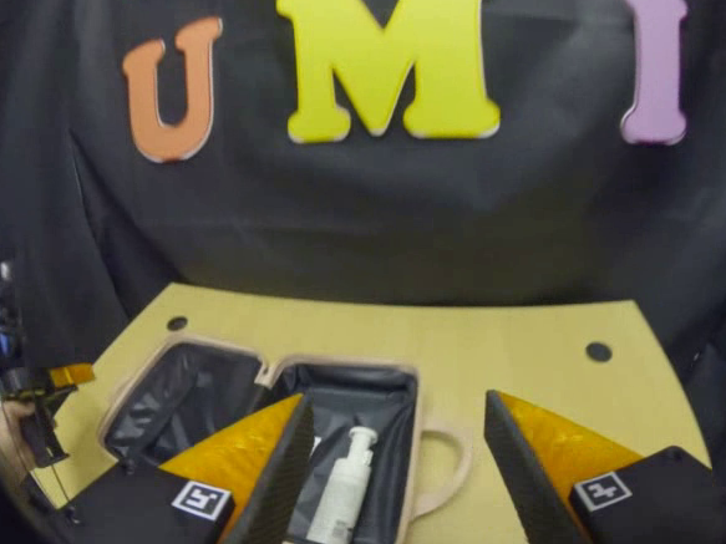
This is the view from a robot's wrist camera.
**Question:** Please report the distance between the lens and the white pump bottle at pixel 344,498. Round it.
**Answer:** 40 centimetres

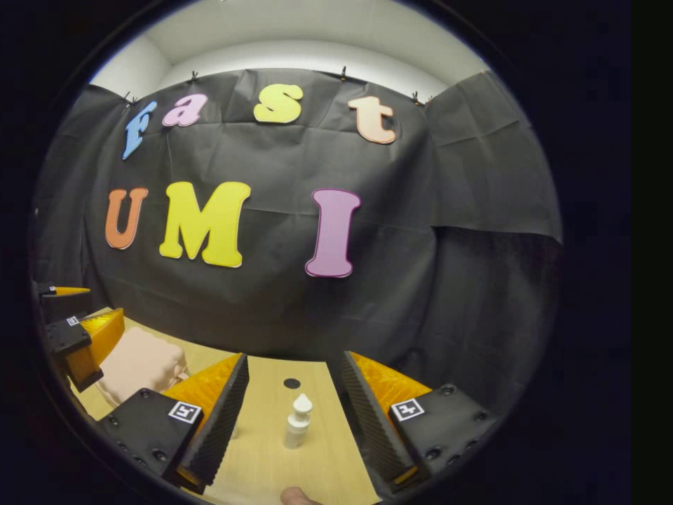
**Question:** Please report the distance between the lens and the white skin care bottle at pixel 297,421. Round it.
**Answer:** 33 centimetres

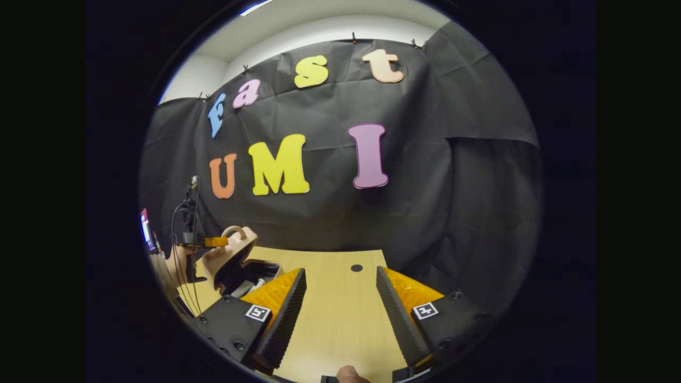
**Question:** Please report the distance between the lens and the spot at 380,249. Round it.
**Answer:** 89 centimetres

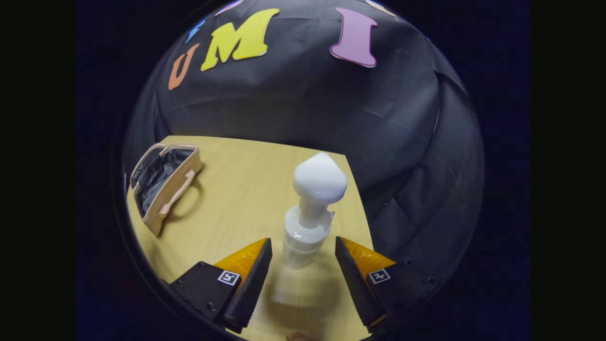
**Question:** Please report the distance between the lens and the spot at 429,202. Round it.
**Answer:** 55 centimetres

